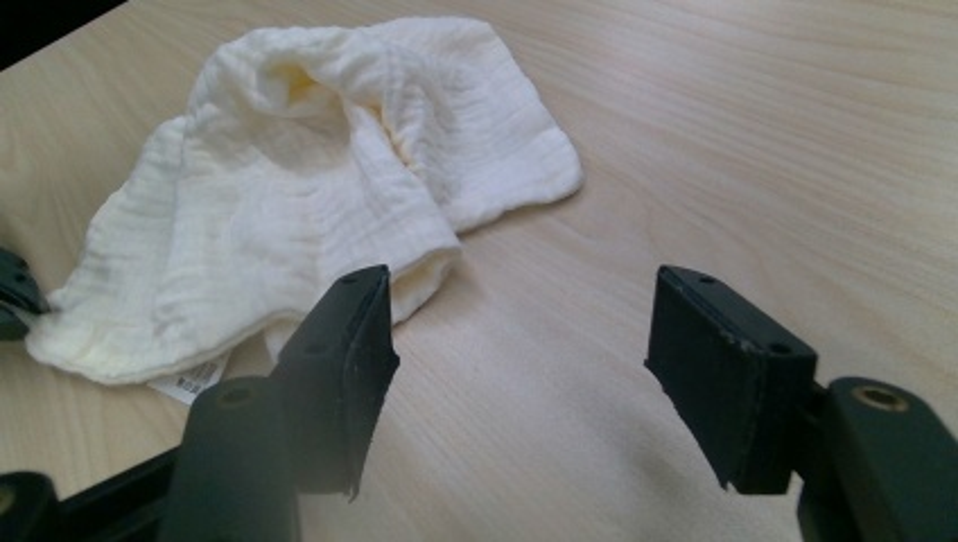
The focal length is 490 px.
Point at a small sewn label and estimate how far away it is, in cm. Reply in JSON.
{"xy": [184, 385], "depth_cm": 17.6}
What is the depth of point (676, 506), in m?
0.121
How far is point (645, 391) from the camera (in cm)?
13.8
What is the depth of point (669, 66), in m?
0.215
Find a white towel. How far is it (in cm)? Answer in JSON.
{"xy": [364, 138], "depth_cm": 19.2}
